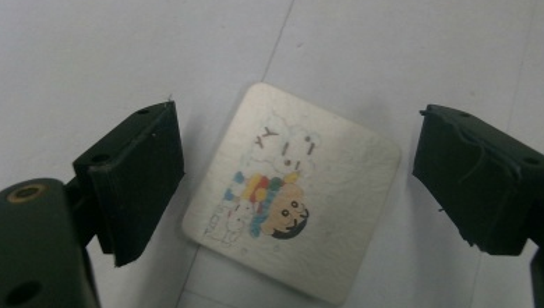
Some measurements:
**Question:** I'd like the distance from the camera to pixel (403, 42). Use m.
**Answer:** From where the picture was taken, pixel (403, 42) is about 0.113 m away.

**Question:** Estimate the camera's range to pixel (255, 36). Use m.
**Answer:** Pixel (255, 36) is at a depth of 0.113 m.

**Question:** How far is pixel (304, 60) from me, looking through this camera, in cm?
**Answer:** The distance between the lens and pixel (304, 60) is 11.2 cm.

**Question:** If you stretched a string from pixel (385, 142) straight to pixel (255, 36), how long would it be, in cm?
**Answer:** The distance separating pixel (385, 142) and pixel (255, 36) is roughly 6.1 cm.

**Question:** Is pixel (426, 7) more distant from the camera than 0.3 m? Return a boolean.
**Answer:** False

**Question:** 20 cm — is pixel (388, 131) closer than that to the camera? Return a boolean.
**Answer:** True

